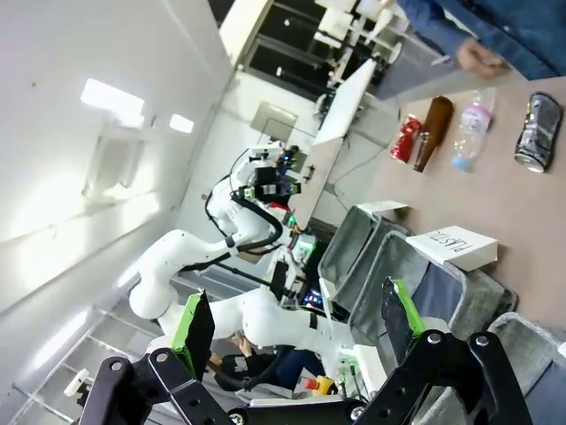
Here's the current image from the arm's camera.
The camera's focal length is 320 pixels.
Q1. Can you tell how far pixel (x=131, y=328) is from the camera?
A1. around 3.59 m

Q2. Find the depth of pixel (x=189, y=188).
A2. around 5.54 m

Q3. Tell me the distance from the viewpoint to pixel (x=28, y=344).
A3. around 2.10 m

Q4. Could you check which is nearer to the camera, pixel (x=317, y=63) or pixel (x=35, y=324)?
A4. pixel (x=35, y=324)

Q5. Say the depth of pixel (x=199, y=413).
A5. around 0.07 m

Q6. Kindly provide the distance between pixel (x=28, y=344) and pixel (x=189, y=188).
A6. around 3.88 m

